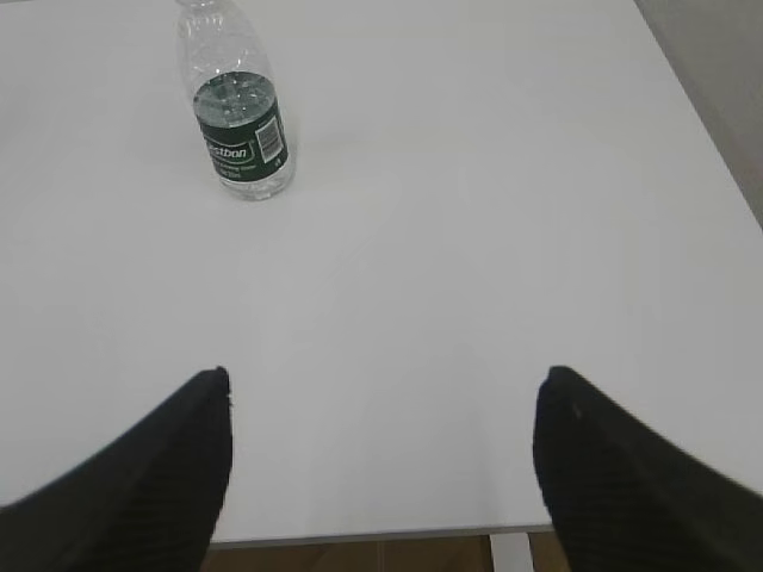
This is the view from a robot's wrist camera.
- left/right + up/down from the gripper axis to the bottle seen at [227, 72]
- 9.1 cm to the left, then 3.0 cm up.
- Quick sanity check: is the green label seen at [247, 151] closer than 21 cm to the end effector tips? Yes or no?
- No.
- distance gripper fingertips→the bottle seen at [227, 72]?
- 31.3 cm.
